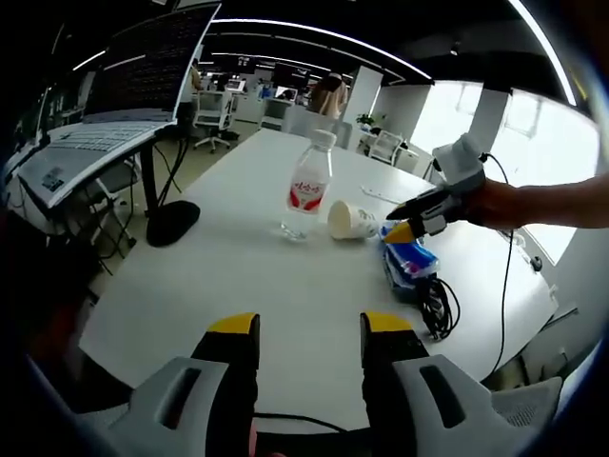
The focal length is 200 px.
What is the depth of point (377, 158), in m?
3.267
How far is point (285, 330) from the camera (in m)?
0.199
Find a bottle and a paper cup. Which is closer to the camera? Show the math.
Bottle: pixel (311, 176), depth ≈ 26.3 cm
Paper cup: pixel (349, 223), depth ≈ 32.7 cm
Compare the depths: 26.3 < 32.7
Closer: bottle
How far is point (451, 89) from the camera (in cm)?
269.0
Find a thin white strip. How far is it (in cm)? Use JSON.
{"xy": [420, 71], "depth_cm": 306.5}
